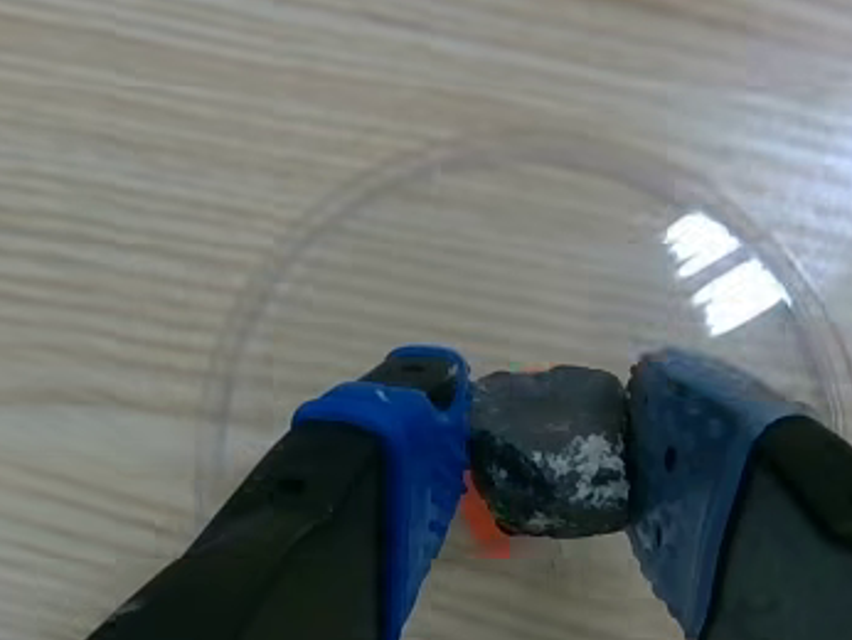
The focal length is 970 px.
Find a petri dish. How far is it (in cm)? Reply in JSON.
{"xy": [520, 252], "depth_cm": 14.3}
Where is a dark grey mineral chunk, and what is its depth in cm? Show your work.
Position in the image: (547, 434)
Opposite edges: (471, 455), (626, 450)
Apparent size = sqrt((626 - 471)**2 + (455 - 450)**2) = 155 px
True size ~ 2.3 cm
Depth = focal length * true size / apparent size = 970 * 2.3 / 155 = 14.4 cm
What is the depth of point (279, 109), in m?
0.15
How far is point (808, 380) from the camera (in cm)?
14.1
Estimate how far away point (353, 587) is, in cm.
11.3
